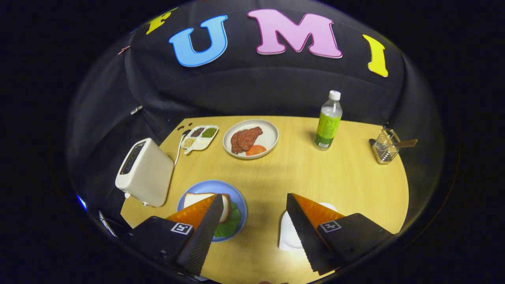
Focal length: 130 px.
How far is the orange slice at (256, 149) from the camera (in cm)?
44.5
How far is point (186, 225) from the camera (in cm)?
6.6
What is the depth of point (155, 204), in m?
0.27
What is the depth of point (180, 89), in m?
0.58
